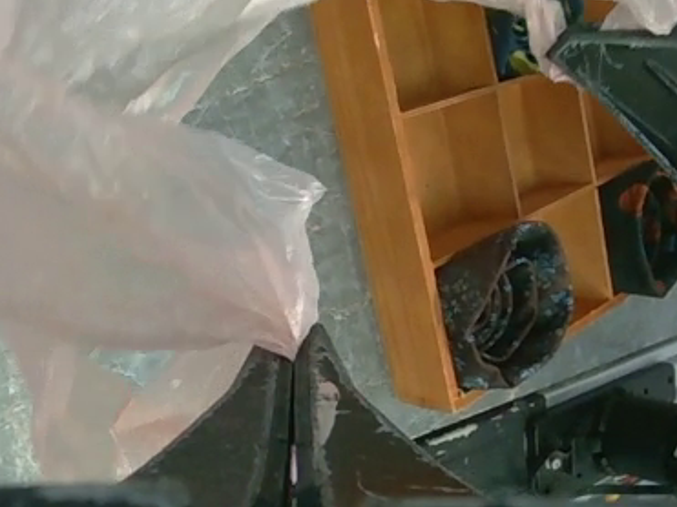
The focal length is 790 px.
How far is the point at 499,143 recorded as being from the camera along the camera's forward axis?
483 millimetres

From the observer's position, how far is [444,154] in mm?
507

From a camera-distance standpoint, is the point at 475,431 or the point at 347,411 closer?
the point at 347,411

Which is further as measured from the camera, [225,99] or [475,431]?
[475,431]

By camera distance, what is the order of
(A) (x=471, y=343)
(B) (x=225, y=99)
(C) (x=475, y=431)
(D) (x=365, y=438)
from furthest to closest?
(C) (x=475, y=431) > (A) (x=471, y=343) > (B) (x=225, y=99) > (D) (x=365, y=438)

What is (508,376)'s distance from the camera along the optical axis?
0.47m

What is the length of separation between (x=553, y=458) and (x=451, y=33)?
31.4 centimetres

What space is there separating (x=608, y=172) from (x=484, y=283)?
19.2 cm

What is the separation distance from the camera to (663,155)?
1.090 ft

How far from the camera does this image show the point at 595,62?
32.0 centimetres

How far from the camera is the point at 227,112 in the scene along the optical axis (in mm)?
408

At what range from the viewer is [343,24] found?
42.4 cm

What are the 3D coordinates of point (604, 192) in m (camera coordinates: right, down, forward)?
(0.182, -0.042, 0.548)

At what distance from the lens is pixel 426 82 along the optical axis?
49.6 cm

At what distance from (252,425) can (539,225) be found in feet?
1.26

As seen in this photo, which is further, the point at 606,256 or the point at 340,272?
the point at 606,256

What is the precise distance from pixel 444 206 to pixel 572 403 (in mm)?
204

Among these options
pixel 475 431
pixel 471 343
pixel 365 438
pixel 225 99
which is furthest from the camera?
pixel 475 431

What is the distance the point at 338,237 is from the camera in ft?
1.51

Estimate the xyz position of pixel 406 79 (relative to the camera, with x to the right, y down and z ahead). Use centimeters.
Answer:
(4.1, -10.7, 48.4)

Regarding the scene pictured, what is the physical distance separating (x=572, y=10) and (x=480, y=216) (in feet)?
0.67

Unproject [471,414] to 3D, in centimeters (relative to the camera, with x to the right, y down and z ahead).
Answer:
(9.0, 11.0, 54.7)

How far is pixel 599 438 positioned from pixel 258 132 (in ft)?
1.22
